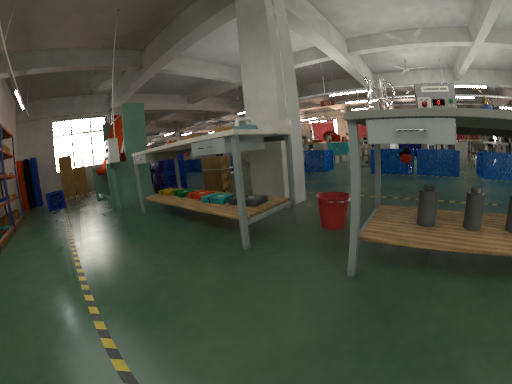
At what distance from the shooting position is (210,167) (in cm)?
358.7

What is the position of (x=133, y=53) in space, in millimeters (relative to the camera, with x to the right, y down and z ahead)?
(-2826, -3195, 3965)

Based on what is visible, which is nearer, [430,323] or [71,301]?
[430,323]

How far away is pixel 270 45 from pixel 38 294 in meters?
3.007

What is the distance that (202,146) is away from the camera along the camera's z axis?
1.609 metres

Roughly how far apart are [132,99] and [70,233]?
687.0 cm

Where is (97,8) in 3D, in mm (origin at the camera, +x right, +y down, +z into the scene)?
(-2548, -2950, 2094)

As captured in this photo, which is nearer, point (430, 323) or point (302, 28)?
point (430, 323)

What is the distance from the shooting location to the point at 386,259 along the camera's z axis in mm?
1147

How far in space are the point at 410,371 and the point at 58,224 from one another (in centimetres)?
406.8

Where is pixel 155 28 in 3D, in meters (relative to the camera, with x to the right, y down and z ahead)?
(-1.993, -3.242, 3.323)

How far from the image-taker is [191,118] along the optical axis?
13.160m

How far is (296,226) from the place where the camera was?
74.71 inches

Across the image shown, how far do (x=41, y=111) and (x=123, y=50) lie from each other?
4.038 metres

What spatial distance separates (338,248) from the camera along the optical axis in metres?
1.397

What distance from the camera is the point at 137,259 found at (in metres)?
1.451

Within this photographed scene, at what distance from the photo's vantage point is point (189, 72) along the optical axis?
5221 mm

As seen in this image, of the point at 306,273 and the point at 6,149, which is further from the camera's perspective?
the point at 6,149

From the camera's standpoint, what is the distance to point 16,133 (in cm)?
399.0

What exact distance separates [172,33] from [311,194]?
377.4 cm

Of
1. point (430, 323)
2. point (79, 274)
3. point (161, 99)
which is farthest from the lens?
point (161, 99)

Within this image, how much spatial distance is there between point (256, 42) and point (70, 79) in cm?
568.7

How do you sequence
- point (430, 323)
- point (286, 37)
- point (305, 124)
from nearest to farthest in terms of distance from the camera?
point (430, 323) → point (286, 37) → point (305, 124)
